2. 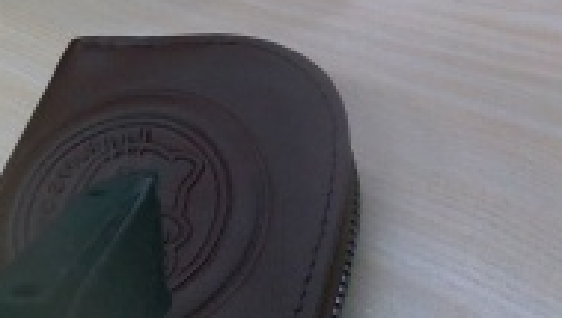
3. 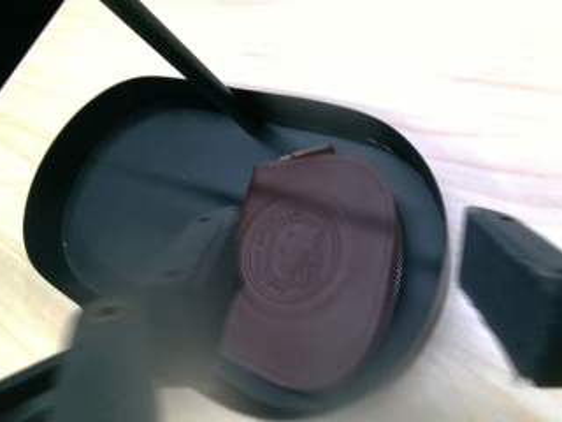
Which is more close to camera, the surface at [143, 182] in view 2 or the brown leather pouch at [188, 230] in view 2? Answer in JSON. {"value": "surface at [143, 182] in view 2"}
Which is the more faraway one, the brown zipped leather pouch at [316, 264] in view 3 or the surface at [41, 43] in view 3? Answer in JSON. {"value": "surface at [41, 43] in view 3"}
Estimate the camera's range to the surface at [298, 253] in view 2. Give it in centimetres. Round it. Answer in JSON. {"value_cm": 13}
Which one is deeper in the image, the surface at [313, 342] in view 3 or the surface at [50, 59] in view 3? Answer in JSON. {"value": "surface at [50, 59] in view 3"}
